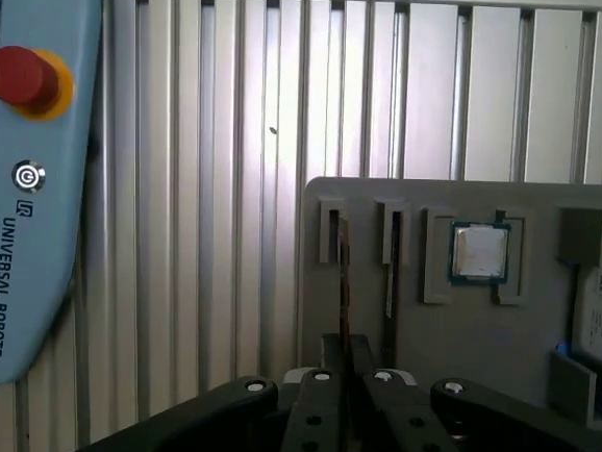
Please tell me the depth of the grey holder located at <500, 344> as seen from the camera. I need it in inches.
I'd estimate 10.1 inches.
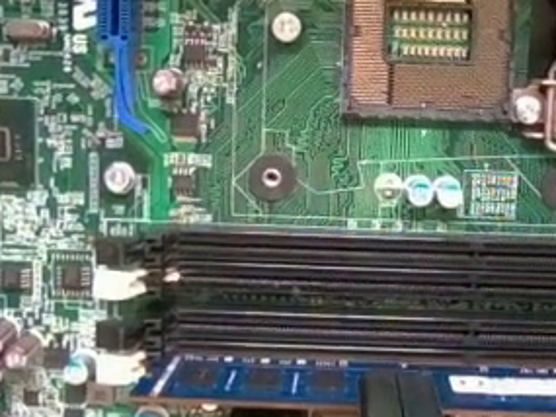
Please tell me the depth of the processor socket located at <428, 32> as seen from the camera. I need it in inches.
I'd estimate 7.4 inches.
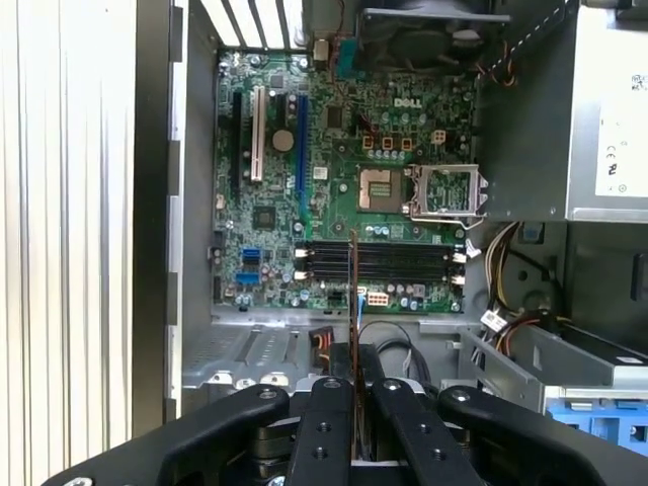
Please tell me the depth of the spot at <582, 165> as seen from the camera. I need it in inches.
I'd estimate 9.7 inches.
